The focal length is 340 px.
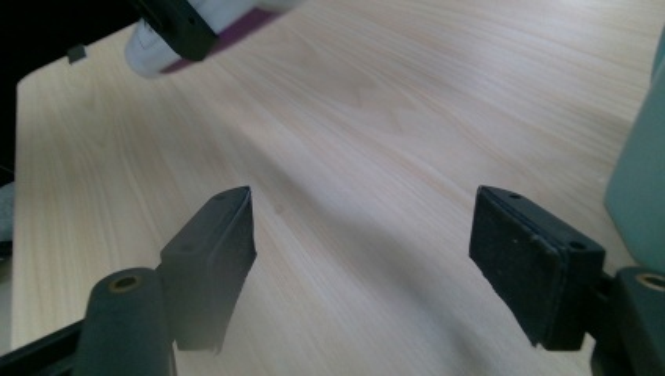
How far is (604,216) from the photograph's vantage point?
0.15 m

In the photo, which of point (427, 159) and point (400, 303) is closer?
point (400, 303)

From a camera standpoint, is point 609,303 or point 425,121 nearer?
point 609,303

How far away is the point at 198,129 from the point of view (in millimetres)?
262

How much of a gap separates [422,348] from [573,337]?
0.236 ft

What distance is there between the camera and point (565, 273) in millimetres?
67

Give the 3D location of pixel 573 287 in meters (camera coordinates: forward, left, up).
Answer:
(0.067, -0.048, -0.020)

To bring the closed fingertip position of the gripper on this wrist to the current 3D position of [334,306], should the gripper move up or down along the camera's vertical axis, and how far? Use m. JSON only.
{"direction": "down", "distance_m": 0.046}

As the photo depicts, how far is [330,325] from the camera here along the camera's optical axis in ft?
0.48

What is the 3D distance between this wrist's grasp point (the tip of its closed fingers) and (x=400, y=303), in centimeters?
5.8

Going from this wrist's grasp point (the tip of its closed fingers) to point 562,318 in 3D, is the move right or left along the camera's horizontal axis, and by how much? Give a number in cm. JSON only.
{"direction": "right", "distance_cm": 3.8}

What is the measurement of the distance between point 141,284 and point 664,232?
0.16 m

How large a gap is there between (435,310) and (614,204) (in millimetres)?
90

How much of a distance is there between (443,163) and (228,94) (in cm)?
18.8

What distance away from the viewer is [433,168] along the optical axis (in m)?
0.19

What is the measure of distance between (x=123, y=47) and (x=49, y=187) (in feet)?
0.74

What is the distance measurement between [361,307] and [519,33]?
23.3 centimetres

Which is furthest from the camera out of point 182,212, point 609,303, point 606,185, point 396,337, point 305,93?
point 305,93

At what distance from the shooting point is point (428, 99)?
0.23 m

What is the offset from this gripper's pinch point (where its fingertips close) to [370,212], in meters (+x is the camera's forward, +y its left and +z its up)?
(0.066, -0.012, -0.006)

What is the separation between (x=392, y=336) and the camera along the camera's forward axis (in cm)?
13.8

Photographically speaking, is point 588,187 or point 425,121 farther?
point 425,121

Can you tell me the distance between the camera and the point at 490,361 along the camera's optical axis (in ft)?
0.41

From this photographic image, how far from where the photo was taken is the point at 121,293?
60mm

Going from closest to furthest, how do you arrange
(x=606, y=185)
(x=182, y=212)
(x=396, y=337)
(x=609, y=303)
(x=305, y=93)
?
(x=609, y=303) → (x=396, y=337) → (x=606, y=185) → (x=182, y=212) → (x=305, y=93)

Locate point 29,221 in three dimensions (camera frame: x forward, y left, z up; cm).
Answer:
(23.6, 21.1, -2.4)

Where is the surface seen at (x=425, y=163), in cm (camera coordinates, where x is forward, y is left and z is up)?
(19.1, -5.3, 1.3)
